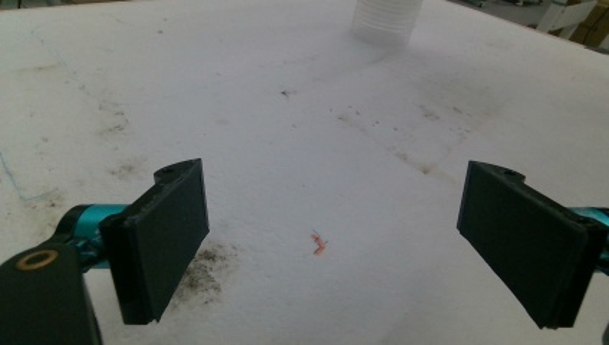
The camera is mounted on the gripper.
Q: Estimate how far the small orange scrap seen at (x=319, y=243) lies from the spot at (x=490, y=255) in the physical scene. Use centimetres.
A: Estimated: 7cm.
Q: The spot at (x=549, y=98) nearer to the lens than the spot at (x=503, y=289)?
A: nope
Q: Which has the larger depth value, the spot at (x=500, y=25) or the small orange scrap seen at (x=319, y=243)?
A: My answer is the spot at (x=500, y=25).
Q: How far is the spot at (x=155, y=86) beyond the spot at (x=490, y=255) as seen from the camera? Use centimetres.
A: Roughly 14cm farther from the camera.
Q: Which has the lower depth value, the spot at (x=535, y=273) or the spot at (x=309, y=329)?
A: The spot at (x=535, y=273), I think.
